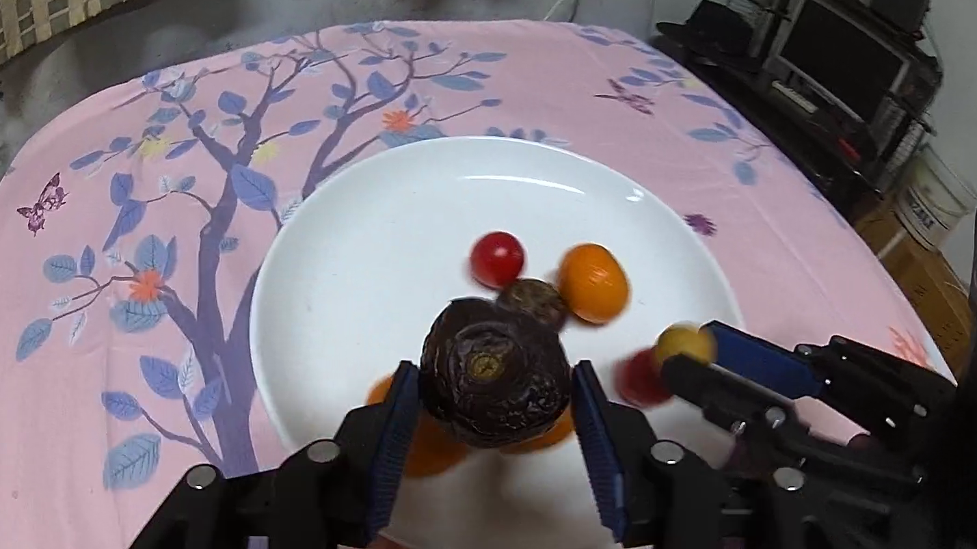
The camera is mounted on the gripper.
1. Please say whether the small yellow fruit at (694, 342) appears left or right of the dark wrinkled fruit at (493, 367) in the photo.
right
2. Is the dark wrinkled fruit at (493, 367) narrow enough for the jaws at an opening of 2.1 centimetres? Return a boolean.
false
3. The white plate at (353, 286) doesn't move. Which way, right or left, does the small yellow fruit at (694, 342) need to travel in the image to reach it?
left
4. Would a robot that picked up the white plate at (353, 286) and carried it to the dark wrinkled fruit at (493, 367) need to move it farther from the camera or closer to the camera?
closer
